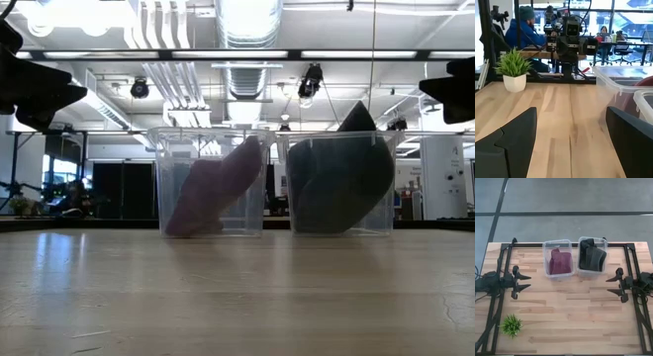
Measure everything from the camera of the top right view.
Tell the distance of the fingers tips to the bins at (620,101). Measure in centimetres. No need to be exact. 23 cm.
